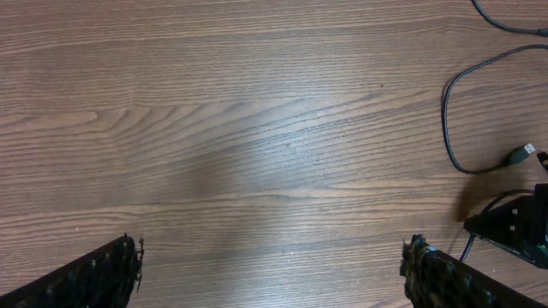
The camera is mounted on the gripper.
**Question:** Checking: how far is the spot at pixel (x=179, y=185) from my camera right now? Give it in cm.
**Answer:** 35.6 centimeters

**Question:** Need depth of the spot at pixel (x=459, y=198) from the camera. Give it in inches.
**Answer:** 15.2 inches

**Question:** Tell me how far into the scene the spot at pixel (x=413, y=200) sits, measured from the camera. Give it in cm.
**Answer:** 38.0 centimeters

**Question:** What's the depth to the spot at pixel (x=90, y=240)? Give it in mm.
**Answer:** 346 millimeters

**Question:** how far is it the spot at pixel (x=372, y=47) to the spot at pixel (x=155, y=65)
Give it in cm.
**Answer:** 29.2 centimeters

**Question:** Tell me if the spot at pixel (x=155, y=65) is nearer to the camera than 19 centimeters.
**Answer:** nope

